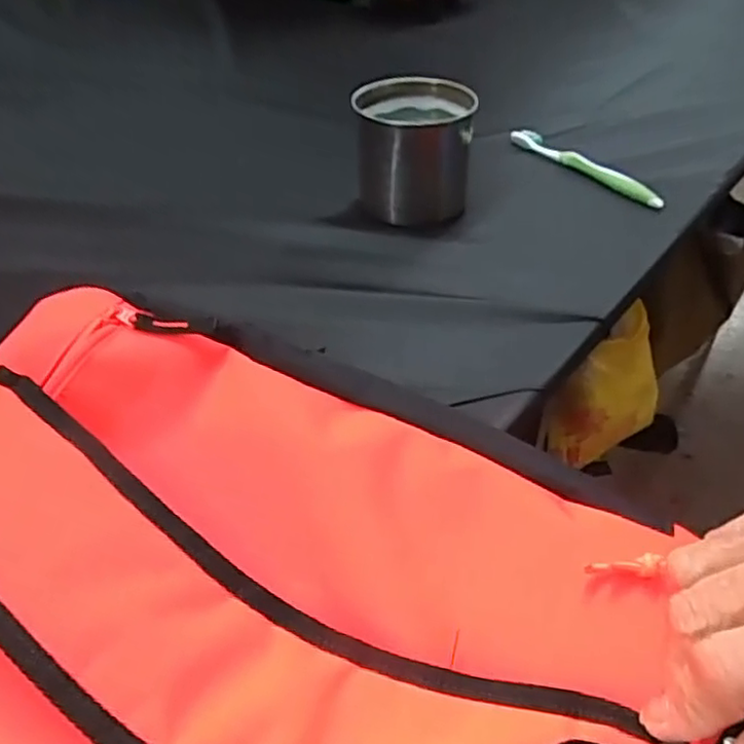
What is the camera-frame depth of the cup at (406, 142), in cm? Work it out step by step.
Opposite edges: (414, 76), (414, 228)
Actual size across the view ~ 13.4 cm
Size in the image = 228 - 76 = 152 px
Focal length ~ 670 px
Distance = focal length * actual size / size in the image = 670 * 13.4 / 152 = 59.1 cm
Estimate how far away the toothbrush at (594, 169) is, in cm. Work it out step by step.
Opposite edges: (510, 132), (664, 203)
Actual size across the view ~ 16.6 cm
Size in the image = sqrt((664 - 510)**2 + (203 - 132)**2) = 170 px
Distance = focal length * actual size / size in the image = 670 * 16.6 / 170 = 65.4 cm
